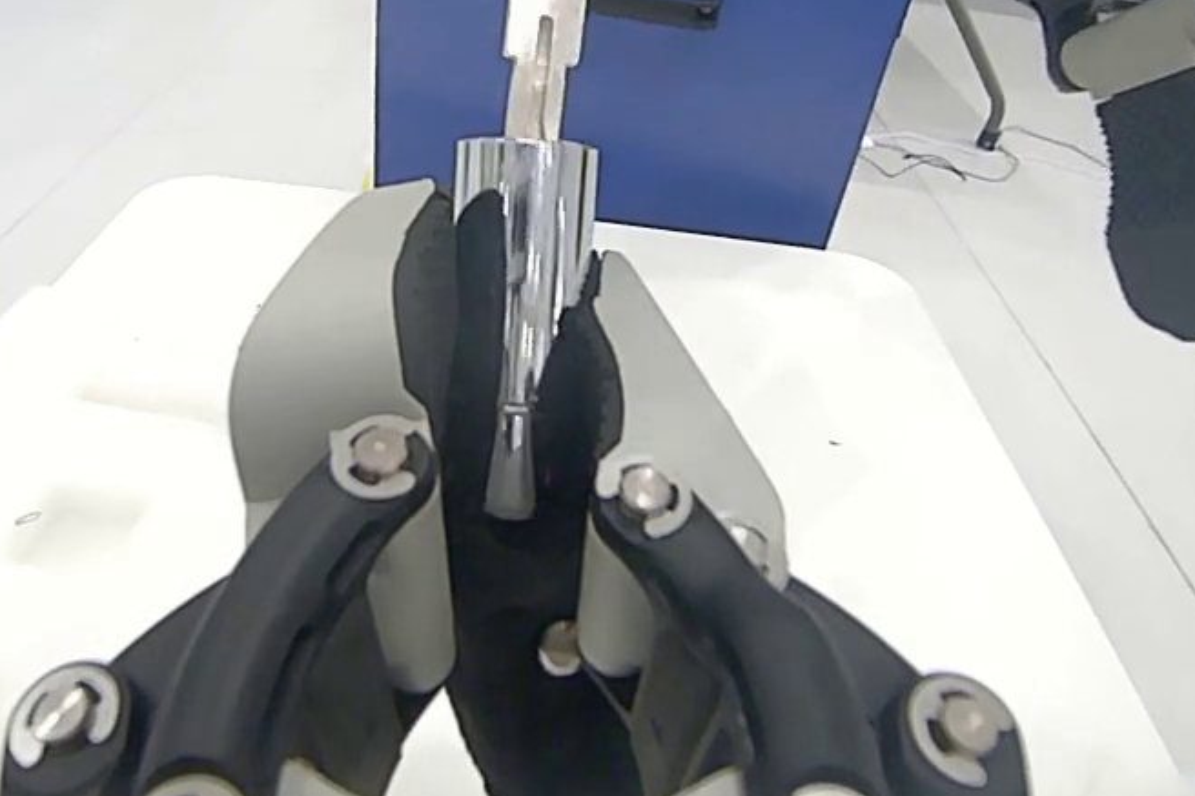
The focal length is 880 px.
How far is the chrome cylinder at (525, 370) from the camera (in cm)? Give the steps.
Actual span ≈ 4.9 cm
Endpoints: (525, 139), (525, 516)
Apparent span = 516 - 139 = 377 px
Depth = focal length × actual span / apparent span = 880 × 4.9 / 377 = 11.4 cm
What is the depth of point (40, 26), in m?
2.55
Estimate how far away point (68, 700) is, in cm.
7.1
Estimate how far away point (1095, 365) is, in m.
1.68
